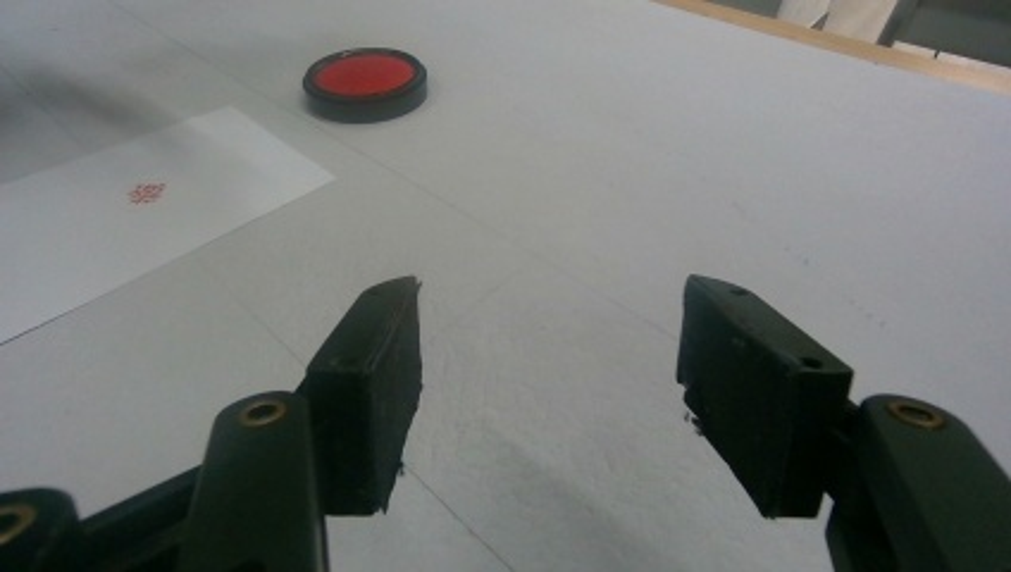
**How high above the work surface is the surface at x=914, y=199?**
roughly 0.000 m

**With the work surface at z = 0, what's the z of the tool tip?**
roughly 0.055 m

